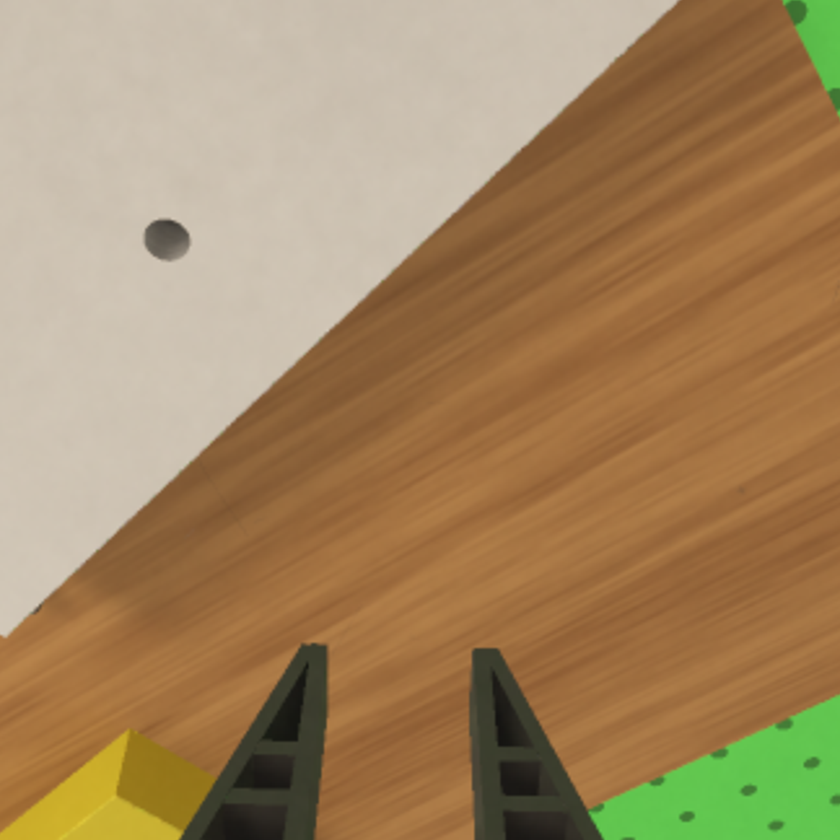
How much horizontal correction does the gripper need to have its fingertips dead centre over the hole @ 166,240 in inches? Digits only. 1.8
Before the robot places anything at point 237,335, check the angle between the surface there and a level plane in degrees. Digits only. 0
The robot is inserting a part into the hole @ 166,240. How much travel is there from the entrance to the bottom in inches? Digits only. 0.6
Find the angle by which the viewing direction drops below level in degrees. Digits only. 56
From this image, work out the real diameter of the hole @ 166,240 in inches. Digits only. 0.4
